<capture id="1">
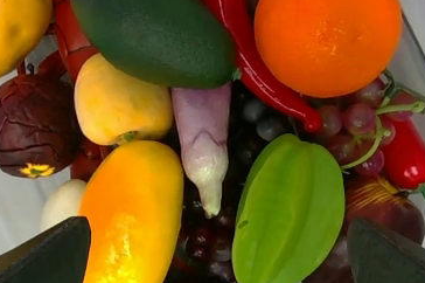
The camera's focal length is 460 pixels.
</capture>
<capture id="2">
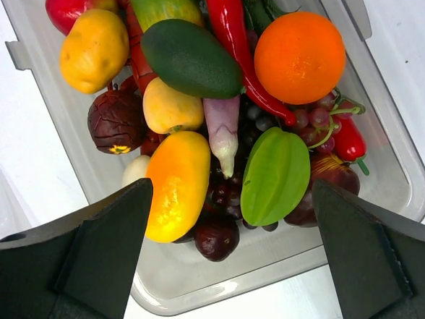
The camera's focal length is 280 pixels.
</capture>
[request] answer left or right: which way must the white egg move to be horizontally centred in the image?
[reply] right
